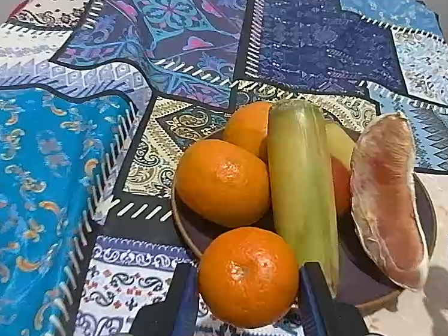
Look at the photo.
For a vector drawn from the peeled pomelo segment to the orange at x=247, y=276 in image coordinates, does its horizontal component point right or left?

left

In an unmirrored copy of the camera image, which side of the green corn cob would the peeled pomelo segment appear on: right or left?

right

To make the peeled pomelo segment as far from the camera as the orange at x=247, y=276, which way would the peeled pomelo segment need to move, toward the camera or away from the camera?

toward the camera

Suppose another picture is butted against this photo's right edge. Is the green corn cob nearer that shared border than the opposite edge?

yes

